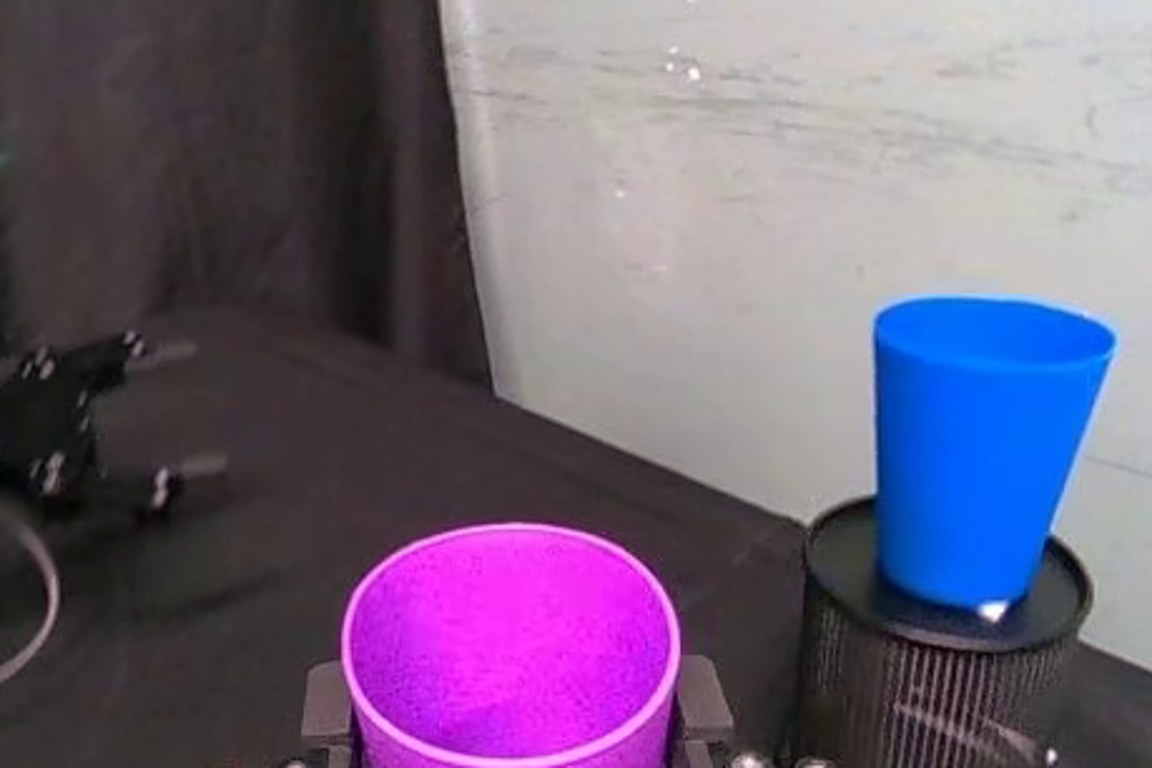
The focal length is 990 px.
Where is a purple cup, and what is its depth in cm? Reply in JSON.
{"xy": [510, 651], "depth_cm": 17.3}
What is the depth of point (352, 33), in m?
0.921
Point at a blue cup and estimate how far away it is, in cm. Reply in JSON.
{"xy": [985, 380], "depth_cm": 25.8}
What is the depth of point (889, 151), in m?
0.694
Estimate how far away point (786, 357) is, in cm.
81.8
